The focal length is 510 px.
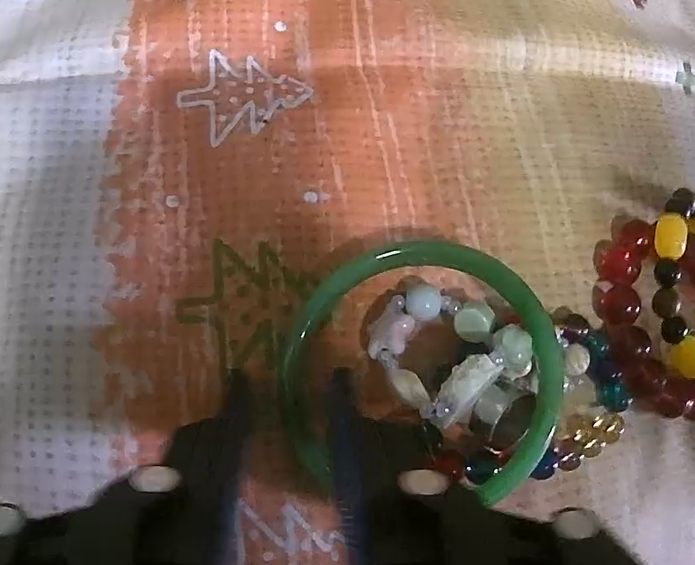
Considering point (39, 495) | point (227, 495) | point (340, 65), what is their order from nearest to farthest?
point (227, 495) < point (39, 495) < point (340, 65)

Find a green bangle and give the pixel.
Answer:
(423, 256)

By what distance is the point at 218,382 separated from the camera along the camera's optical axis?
0.121 metres

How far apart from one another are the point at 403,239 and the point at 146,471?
3.68 inches

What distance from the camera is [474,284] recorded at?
0.143 meters

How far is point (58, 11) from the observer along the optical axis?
142mm

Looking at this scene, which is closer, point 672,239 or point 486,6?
point 672,239

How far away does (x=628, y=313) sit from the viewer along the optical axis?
14.3 cm

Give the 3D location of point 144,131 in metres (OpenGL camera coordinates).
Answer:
(-0.060, 0.045, -0.137)

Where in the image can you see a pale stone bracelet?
[459, 370]

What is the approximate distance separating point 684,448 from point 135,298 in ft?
0.593

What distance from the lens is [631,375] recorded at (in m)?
0.142

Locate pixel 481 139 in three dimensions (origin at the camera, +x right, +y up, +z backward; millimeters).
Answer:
(44, 46, -156)

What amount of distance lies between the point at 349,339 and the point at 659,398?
106mm

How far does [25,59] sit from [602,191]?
204 millimetres

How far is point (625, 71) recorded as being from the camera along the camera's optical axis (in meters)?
0.175

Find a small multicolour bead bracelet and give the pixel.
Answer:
[583,428]

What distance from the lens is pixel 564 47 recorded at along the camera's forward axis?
17.1 centimetres

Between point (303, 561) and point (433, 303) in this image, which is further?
point (433, 303)

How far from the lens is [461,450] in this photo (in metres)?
0.128
